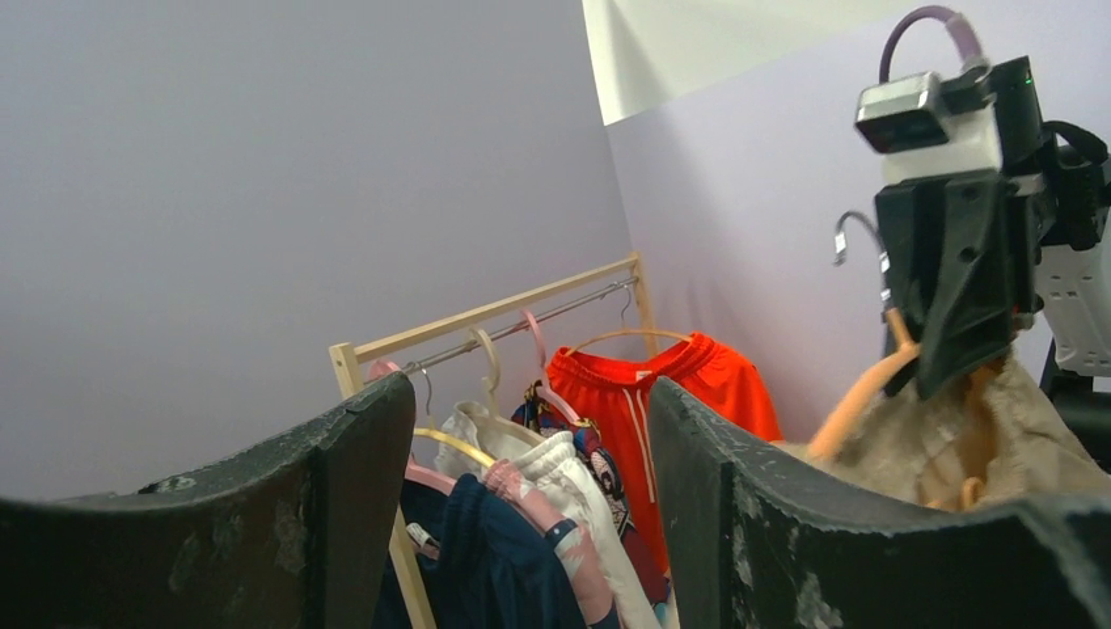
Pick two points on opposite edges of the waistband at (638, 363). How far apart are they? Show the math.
Real size ≈ 26.2 cm
Opposite edges: (560, 373), (711, 355)
Size in pixels = √((711 − 560)² + (373 − 355)²) = 152 px
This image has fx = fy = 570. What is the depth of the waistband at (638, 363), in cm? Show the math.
Distance = focal length × real size / size in pixels = 570 × 26.2 / 152 = 98.2 cm
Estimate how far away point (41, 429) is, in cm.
62.0
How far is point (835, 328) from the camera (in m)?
0.95
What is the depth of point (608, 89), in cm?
118.6
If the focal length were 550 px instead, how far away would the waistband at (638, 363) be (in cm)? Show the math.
Distance = focal length × real size / size in pixels = 550 × 26.2 / 152 = 94.8 cm
